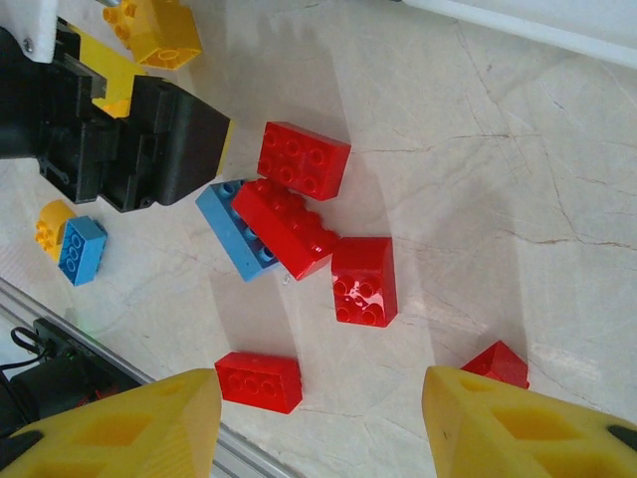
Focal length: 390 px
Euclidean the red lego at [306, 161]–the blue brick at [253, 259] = 3 inches.
